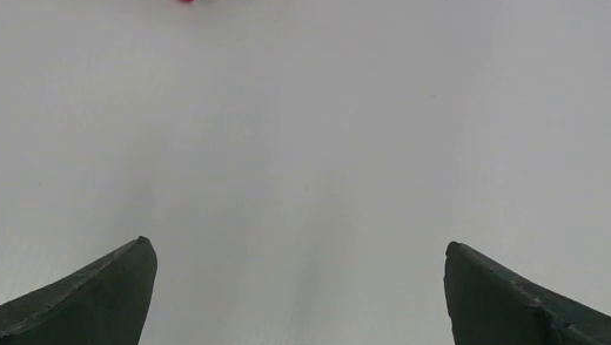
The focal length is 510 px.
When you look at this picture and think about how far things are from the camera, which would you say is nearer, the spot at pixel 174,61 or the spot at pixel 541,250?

The spot at pixel 174,61 is in front.

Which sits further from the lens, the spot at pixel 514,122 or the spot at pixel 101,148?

That would be the spot at pixel 514,122.

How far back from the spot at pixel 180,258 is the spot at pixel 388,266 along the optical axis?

Just about 55 millimeters.

